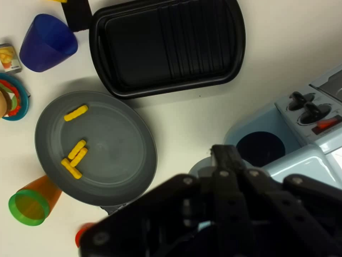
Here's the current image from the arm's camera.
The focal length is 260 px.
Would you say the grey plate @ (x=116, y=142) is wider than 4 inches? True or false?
true

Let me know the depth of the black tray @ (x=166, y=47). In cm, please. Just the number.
47.0

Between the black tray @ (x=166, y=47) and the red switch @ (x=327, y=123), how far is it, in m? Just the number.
0.292

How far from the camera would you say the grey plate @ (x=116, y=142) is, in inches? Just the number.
21.8

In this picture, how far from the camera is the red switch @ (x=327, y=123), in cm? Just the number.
29.7

